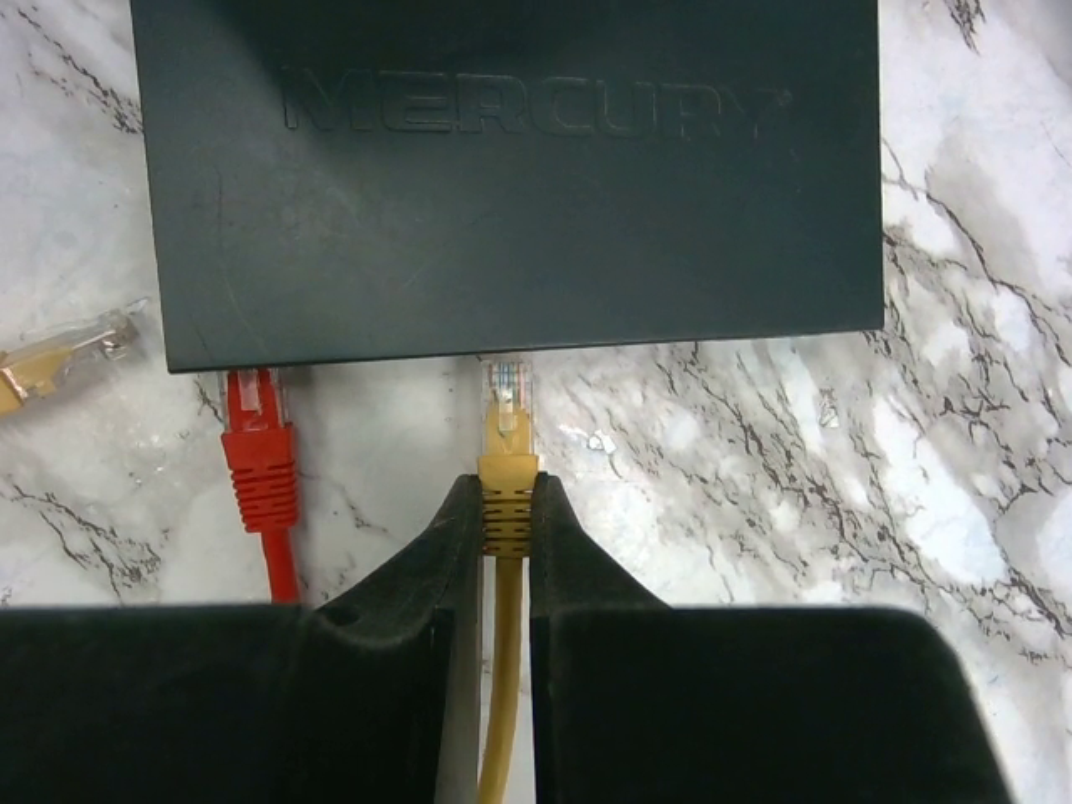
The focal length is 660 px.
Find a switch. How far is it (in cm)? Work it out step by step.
Pixel: (505, 168)
Opposite edges: (150, 186), (878, 171)
Size in the image = sqrt((878 - 150)^2 + (186 - 171)^2) = 728 px
True size: about 15.6 cm
Distance = focal length * true size / size in the image = 660 * 15.6 / 728 = 14.1 cm
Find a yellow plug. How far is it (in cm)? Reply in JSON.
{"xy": [506, 427], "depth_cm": 14.3}
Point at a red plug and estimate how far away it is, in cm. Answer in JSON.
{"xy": [257, 443], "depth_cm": 13.3}
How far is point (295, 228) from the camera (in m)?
0.12
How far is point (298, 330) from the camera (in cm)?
12.5
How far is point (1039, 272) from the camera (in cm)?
20.3
